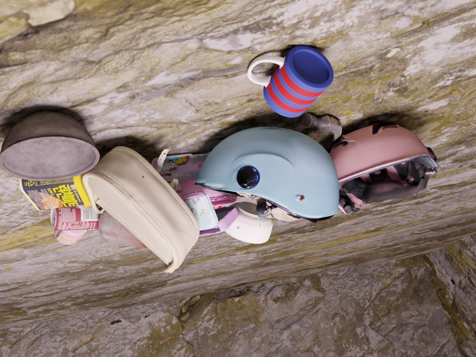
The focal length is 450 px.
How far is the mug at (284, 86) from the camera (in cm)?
66.8
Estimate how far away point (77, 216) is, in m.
0.991
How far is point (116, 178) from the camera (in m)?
0.887
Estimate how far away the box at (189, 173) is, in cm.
96.5
